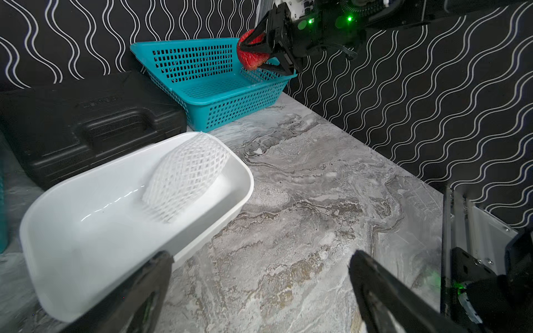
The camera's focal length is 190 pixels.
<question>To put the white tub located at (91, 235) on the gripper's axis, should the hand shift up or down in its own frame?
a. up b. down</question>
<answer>b. down</answer>
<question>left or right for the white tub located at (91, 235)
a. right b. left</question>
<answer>b. left</answer>
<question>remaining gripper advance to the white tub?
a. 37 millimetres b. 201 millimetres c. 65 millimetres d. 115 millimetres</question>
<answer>d. 115 millimetres</answer>
